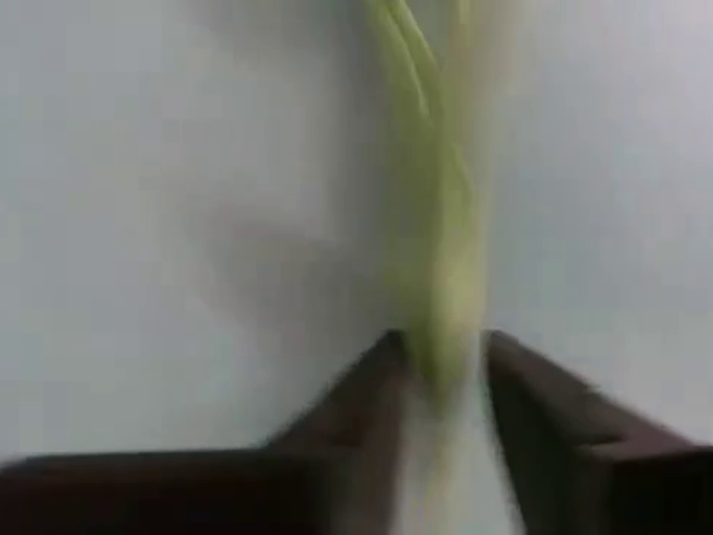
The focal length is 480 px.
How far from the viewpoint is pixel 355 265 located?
0.372 feet

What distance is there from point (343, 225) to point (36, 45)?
0.260ft

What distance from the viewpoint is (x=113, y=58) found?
0.375 feet

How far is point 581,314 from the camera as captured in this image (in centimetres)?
11.4

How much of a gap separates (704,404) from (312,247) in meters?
0.108

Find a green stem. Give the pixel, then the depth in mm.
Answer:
(435,223), 110 mm

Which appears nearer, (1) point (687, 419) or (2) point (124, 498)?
(2) point (124, 498)

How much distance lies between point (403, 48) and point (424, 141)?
0.068ft

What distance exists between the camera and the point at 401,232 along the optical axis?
0.111 m

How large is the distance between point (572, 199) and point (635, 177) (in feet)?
0.052

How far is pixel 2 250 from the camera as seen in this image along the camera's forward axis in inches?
4.79

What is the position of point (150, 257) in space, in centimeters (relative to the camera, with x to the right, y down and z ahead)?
(-4.8, -0.2, 12.0)

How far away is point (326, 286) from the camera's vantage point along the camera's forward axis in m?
0.116

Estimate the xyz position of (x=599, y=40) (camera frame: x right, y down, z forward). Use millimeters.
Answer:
(56, -52, 105)

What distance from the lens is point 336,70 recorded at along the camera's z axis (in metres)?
0.110

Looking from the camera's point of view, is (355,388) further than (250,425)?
No

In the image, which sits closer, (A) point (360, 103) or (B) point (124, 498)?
(B) point (124, 498)

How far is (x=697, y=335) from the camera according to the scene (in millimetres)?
112
